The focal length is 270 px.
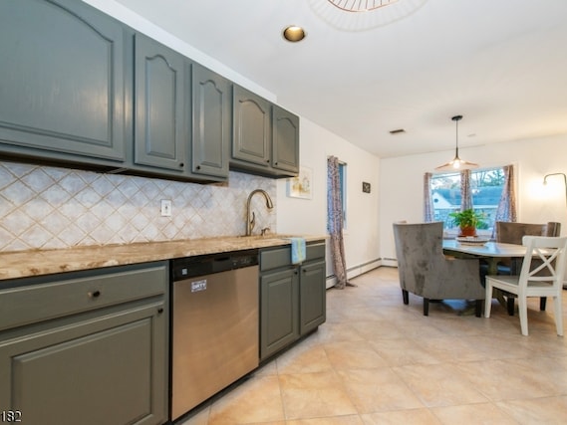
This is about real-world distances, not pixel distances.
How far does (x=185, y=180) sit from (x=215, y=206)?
36 centimetres

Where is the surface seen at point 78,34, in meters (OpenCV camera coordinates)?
(-0.99, -0.86, 1.32)

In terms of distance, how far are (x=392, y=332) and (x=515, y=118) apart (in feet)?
11.1

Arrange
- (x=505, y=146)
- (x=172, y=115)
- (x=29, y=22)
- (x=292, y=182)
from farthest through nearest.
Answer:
(x=505, y=146)
(x=292, y=182)
(x=172, y=115)
(x=29, y=22)

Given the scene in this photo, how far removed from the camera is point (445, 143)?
193 inches

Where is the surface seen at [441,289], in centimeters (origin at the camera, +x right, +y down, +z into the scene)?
(173, 83, 293)

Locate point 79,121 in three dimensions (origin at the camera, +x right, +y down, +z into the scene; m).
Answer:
(-0.99, -0.44, 1.32)

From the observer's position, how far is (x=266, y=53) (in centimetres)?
220

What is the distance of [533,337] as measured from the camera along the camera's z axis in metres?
2.46

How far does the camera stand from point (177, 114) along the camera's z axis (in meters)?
1.75

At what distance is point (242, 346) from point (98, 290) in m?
0.97

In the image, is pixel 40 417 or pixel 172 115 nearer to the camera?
pixel 40 417

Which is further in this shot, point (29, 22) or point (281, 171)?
point (281, 171)

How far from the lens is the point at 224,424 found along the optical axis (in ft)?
4.78

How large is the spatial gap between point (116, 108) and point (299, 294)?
1.78 m

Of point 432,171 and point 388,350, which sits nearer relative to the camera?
point 388,350

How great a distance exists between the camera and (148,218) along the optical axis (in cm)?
189

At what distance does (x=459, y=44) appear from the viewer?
2.04 metres

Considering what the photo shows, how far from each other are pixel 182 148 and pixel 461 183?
5203 millimetres

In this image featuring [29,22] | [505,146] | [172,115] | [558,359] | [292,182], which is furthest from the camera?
[505,146]

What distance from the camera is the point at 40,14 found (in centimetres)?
121

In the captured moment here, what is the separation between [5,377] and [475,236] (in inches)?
181

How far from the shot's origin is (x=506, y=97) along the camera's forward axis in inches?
116
